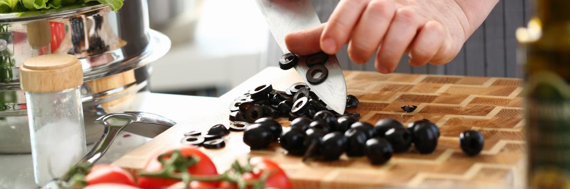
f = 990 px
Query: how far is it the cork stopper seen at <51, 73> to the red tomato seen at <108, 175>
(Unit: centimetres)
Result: 15.8 centimetres
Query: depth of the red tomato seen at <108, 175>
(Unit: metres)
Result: 0.621 metres
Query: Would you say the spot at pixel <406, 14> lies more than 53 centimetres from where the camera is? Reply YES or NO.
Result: YES
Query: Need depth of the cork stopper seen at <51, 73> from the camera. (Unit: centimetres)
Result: 74.8 centimetres
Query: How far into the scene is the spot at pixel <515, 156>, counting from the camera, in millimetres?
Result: 710 millimetres
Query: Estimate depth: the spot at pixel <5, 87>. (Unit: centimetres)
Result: 82.9 centimetres
